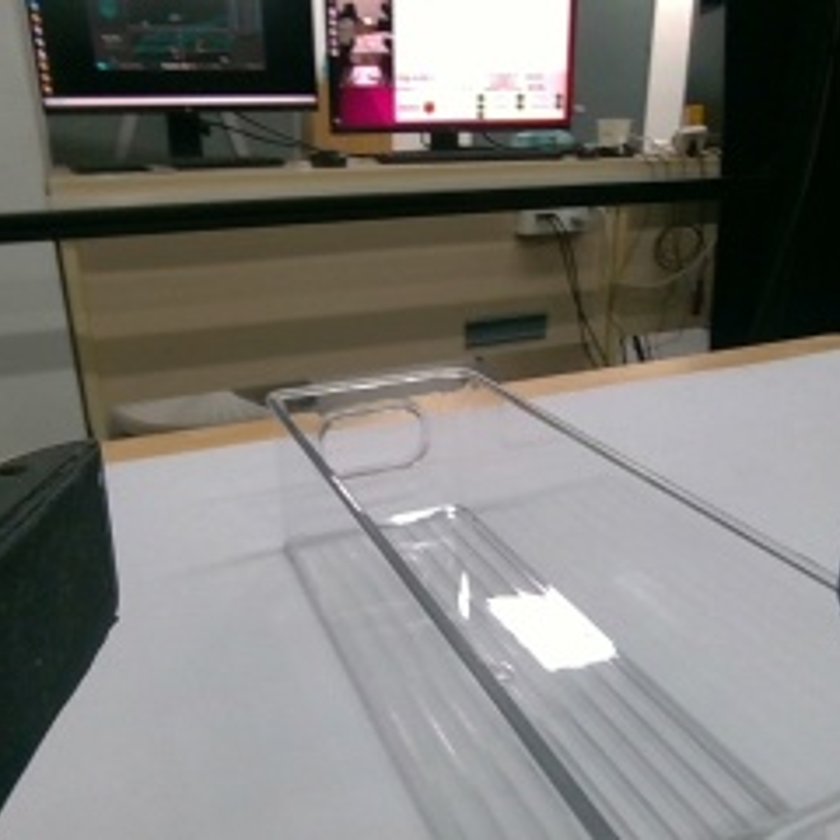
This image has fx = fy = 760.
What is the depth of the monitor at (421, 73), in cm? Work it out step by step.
True size: about 59.8 cm
Endpoints: (327, 73), (572, 73)
Size in the image = 572 - 327 = 245 px
Distance from the camera = focal length * true size / size in the image = 760 * 59.8 / 245 = 185.5 cm
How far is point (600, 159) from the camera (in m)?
1.677
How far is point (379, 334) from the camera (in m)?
1.628
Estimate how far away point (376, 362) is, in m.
1.650
